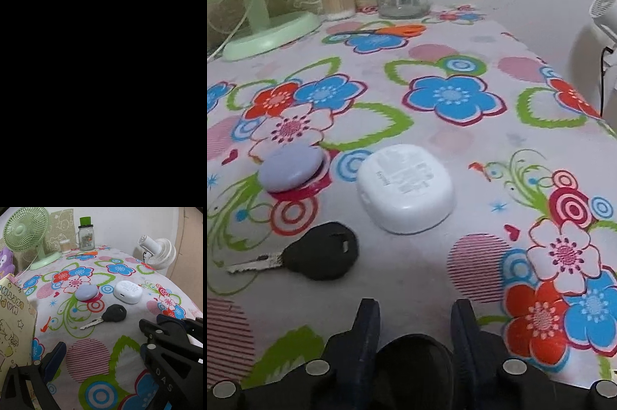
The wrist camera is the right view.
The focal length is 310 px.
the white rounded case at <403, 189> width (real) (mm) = 45
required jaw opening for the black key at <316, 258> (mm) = 34
